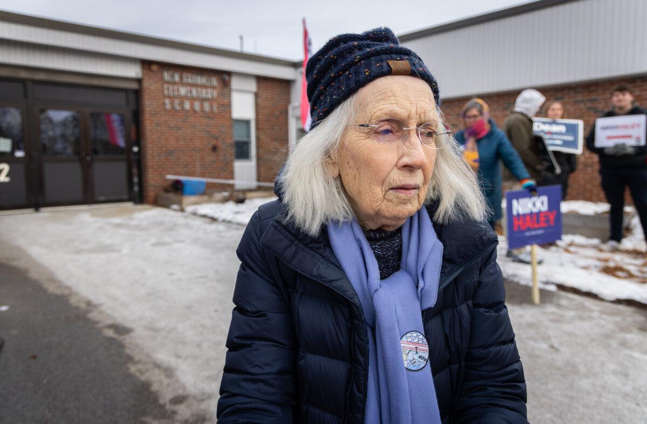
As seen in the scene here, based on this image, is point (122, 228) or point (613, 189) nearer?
point (613, 189)

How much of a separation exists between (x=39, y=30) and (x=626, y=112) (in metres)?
11.0

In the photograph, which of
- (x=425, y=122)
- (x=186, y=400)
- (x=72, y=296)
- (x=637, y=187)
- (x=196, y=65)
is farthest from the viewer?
(x=196, y=65)

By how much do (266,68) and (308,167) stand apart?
12970 millimetres

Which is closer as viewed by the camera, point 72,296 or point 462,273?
point 462,273

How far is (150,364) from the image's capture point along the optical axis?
3.08 metres

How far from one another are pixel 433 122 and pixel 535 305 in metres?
3.31

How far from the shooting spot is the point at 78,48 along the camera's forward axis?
33.0 feet

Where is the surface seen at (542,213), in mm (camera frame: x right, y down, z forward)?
(2193, 11, 4465)

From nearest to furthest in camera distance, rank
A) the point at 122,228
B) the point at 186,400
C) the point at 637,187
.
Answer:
the point at 186,400 < the point at 637,187 < the point at 122,228

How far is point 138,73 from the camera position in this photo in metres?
11.4

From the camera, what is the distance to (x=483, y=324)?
4.69 feet

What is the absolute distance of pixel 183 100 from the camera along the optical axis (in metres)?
12.2

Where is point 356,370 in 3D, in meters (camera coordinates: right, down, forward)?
(0.09, 0.46, 1.28)

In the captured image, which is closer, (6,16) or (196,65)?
(6,16)

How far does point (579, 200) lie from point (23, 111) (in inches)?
488

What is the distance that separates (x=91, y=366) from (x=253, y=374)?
2279mm

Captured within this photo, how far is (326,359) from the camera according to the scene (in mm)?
1318

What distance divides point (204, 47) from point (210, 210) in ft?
16.3

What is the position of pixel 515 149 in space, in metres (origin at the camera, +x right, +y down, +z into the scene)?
(2.47, -0.80, 5.73)

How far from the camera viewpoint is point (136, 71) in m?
11.4

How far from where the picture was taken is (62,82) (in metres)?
10.6

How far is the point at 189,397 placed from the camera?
2682mm
